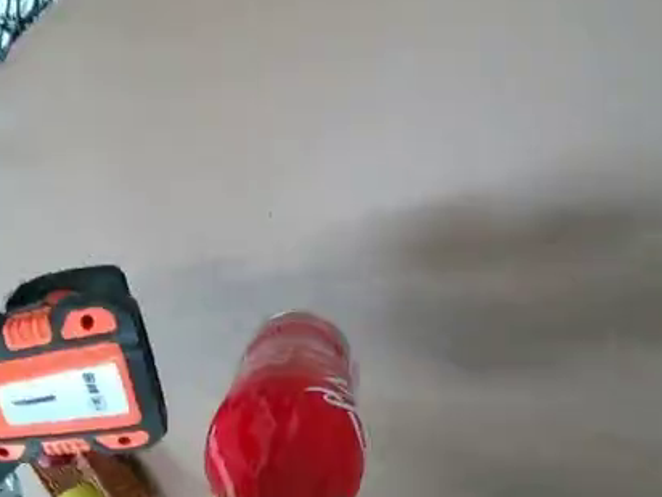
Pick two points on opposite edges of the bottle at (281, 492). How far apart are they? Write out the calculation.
Actual size ≈ 4.0 cm
Edges: (211, 490), (357, 495)
Apparent size = √((357 − 211)² + (495 − 490)²) = 146 px
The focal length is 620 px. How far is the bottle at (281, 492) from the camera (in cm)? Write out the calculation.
Distance from the camera = focal length × actual size / apparent size = 620 × 4.0 / 146 = 17.0 cm
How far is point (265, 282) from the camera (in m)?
0.577
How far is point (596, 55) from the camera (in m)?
0.335
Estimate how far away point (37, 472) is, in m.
1.001
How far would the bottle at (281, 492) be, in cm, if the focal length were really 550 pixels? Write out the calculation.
Distance from the camera = focal length × actual size / apparent size = 550 × 4.0 / 146 = 15.1 cm
